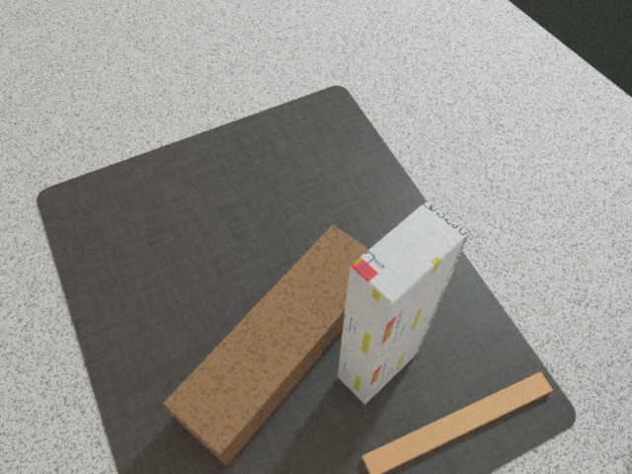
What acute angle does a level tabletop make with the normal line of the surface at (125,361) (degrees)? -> 90
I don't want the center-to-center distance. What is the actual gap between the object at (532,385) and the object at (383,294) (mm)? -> 36
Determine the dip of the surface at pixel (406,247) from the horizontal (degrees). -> 0
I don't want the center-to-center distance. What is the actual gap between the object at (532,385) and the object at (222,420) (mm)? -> 76
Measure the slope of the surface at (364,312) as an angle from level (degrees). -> 90
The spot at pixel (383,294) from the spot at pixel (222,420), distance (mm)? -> 186
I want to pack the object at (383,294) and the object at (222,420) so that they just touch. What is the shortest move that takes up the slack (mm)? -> 22
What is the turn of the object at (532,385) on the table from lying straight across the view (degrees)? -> 24
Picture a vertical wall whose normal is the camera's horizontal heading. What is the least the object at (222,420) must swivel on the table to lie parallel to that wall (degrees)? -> 51
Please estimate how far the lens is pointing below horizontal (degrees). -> 59
